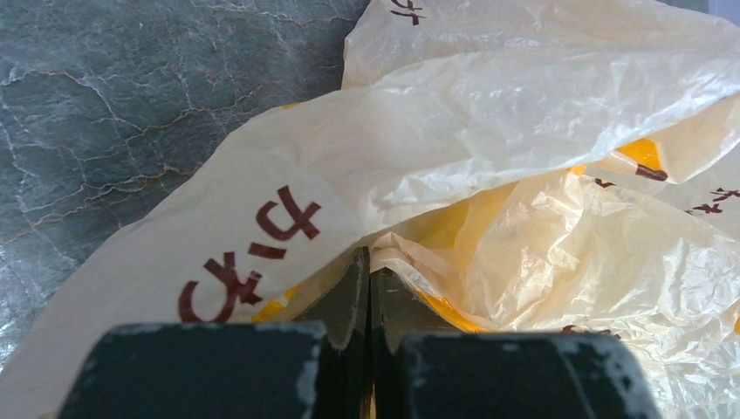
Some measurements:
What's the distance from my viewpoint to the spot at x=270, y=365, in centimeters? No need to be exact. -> I'd estimate 3 centimeters.
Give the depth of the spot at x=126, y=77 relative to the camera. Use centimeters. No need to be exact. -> The camera is 12 centimeters from the spot at x=126, y=77.
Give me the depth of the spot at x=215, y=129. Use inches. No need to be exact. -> Estimated at 5 inches.
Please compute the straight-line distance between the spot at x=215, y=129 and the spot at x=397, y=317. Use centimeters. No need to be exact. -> Around 10 centimeters, point to point.
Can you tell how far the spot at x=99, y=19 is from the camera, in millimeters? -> Estimated at 115 millimeters.
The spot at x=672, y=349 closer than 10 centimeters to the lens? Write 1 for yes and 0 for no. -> 0
